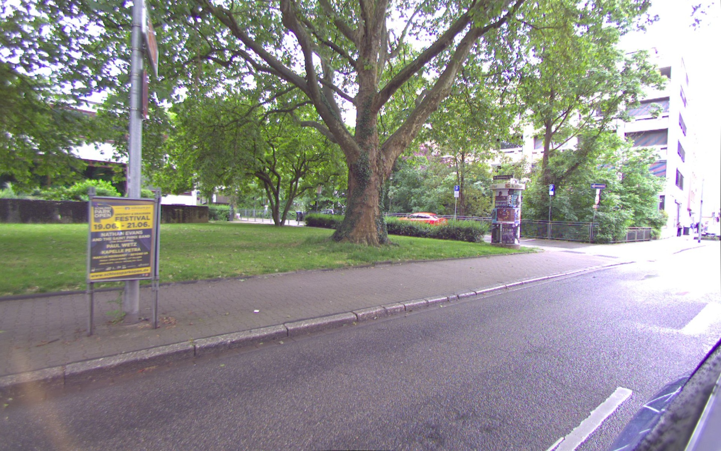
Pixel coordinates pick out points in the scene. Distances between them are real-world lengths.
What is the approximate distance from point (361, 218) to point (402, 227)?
1166cm

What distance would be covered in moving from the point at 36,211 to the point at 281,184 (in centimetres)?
1558

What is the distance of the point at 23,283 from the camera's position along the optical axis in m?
5.78

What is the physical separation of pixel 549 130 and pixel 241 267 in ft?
81.0

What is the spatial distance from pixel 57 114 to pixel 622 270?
17.9 meters

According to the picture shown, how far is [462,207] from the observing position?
3245cm

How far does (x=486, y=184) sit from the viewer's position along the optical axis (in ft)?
121

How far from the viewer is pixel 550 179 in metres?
25.7

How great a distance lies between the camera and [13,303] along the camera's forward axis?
17.0 feet

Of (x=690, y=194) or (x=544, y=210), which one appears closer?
(x=544, y=210)

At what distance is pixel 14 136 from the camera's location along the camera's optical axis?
503 inches

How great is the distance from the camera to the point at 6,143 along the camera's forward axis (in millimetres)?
14354

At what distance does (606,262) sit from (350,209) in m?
9.28

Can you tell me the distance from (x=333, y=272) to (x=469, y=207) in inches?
1064

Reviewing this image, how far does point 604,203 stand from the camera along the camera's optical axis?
24518mm

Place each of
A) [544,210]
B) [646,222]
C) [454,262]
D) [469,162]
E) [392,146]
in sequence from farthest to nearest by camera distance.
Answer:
[469,162]
[646,222]
[544,210]
[392,146]
[454,262]

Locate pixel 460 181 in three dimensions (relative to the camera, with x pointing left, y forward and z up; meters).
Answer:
(-9.07, 32.25, 3.28)

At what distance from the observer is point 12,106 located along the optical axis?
11.9m

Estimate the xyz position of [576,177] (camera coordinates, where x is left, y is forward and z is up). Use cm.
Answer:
(-1475, 2489, 282)

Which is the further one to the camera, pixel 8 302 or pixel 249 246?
pixel 249 246

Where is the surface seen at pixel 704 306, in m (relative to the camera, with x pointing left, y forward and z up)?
(-6.36, 6.80, -1.49)

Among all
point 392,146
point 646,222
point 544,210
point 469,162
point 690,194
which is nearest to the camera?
point 392,146

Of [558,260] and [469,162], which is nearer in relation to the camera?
[558,260]
